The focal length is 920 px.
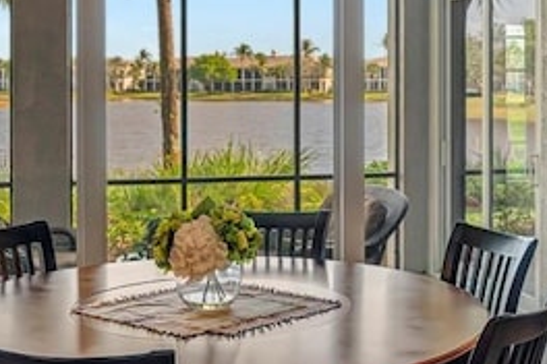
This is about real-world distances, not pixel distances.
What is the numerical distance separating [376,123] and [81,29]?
128 centimetres

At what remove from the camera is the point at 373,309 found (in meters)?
2.52

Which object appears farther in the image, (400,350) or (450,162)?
(450,162)

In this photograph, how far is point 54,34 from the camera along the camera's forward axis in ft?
11.9

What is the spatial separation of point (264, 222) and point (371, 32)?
995 millimetres

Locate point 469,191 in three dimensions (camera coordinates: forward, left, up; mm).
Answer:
(4177, -894, -41)

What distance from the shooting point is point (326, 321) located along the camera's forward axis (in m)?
2.39

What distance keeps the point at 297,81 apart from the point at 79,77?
894 millimetres

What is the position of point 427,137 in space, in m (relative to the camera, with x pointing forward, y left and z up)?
(4.05, -0.69, 0.20)

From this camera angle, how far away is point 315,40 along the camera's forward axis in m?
3.86

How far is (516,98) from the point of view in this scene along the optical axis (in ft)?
13.7

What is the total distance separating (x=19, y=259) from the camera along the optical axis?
318 cm

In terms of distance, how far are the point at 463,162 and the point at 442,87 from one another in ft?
1.17

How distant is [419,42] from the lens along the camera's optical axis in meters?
3.97

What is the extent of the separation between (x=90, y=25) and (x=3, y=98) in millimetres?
440

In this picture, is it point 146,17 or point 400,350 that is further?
point 146,17

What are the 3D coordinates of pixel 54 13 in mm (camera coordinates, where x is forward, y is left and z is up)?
(3627, 859, 667)

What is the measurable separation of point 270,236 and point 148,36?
0.97 m

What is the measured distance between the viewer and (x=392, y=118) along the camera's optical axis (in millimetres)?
3974

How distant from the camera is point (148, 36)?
12.2 feet
